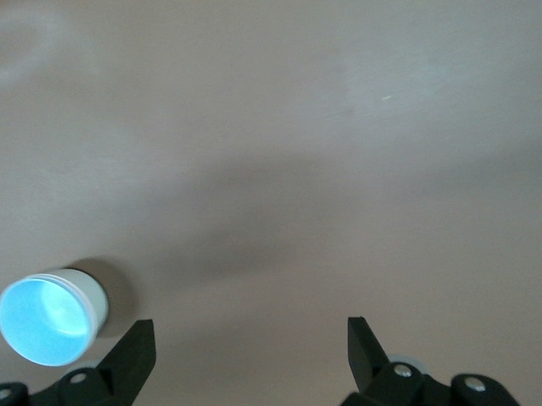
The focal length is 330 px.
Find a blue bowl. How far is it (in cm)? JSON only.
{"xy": [47, 320], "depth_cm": 42.9}
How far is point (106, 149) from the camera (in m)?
0.415
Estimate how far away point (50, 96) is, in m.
0.408
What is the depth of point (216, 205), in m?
0.414
